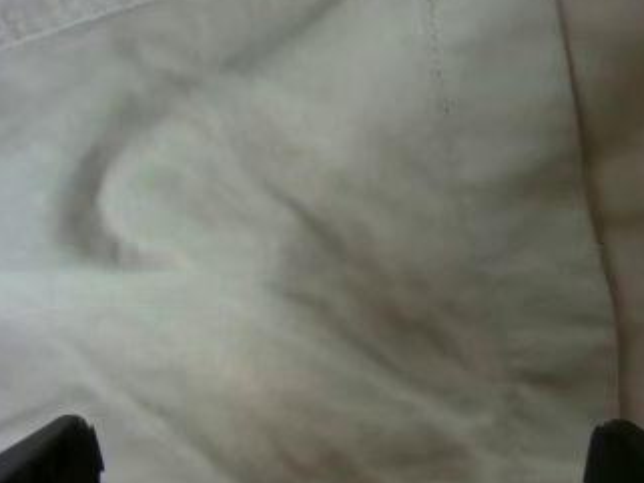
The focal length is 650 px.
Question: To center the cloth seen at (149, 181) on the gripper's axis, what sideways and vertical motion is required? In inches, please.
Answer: 2.2 inches to the left / 0.1 inches up

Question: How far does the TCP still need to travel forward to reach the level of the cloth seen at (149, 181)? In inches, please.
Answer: approx. 3.9 inches

